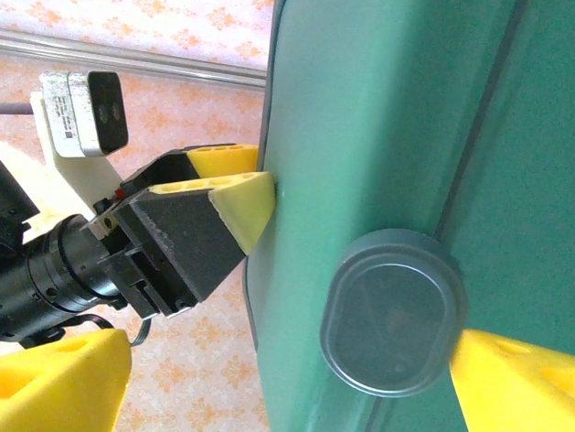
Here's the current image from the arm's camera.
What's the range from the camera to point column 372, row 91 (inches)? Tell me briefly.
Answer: 3.7 in from the camera.
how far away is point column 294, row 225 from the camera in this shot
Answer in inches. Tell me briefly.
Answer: Roughly 5.9 in from the viewpoint.
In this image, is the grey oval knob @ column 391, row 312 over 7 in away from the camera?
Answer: no
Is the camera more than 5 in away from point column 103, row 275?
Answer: yes
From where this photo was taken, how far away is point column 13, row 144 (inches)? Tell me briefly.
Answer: 25.8 in or so.
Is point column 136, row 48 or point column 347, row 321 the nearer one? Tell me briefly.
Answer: It looks like point column 347, row 321 is nearer.
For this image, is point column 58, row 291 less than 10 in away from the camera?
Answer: yes
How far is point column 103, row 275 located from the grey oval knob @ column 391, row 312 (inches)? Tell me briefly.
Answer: Straight line: 6.8 in.
